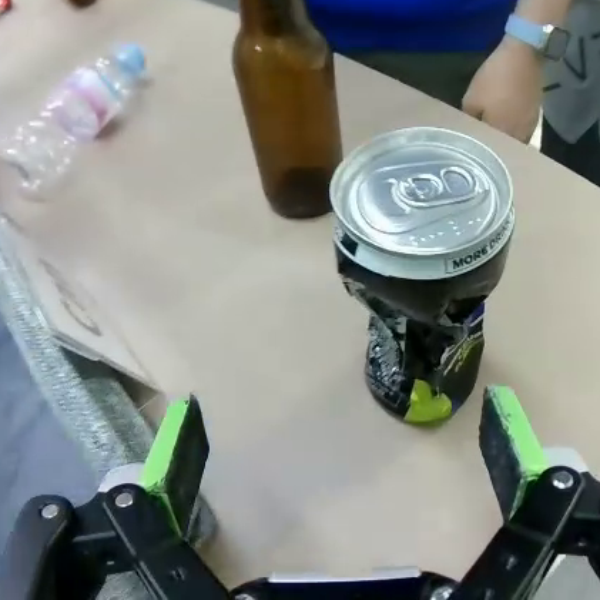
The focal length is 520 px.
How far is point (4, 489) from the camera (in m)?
0.22
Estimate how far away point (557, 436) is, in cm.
22.4
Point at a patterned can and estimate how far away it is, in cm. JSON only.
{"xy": [422, 197], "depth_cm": 14.8}
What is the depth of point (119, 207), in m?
0.35
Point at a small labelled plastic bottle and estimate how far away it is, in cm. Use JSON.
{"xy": [43, 147], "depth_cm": 35.5}
